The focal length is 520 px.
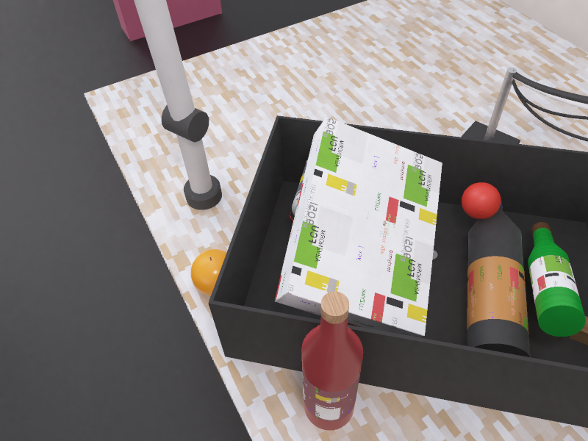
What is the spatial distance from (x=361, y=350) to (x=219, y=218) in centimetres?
48.0

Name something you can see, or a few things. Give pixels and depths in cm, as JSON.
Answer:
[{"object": "box", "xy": [364, 231], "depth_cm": 73.9}, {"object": "bottle", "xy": [553, 286], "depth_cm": 74.7}]

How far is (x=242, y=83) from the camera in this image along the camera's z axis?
50.89 inches

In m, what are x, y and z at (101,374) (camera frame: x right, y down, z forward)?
(-0.617, 0.495, 1.661)

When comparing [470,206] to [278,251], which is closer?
[470,206]

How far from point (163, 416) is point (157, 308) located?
38.2 cm

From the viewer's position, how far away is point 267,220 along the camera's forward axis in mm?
973

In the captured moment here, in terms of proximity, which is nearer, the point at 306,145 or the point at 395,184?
the point at 395,184

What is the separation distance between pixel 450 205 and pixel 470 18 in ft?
2.35

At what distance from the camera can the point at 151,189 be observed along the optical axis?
1072mm

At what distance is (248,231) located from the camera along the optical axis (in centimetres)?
84.1

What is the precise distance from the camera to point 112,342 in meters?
1.73

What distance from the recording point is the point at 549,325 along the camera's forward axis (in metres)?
0.74

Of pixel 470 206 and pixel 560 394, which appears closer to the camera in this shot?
pixel 560 394

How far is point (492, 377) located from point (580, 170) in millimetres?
422

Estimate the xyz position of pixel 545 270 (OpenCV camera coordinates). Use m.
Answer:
(0.380, 0.075, 0.782)

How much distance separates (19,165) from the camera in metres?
2.28

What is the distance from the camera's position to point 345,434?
0.75m
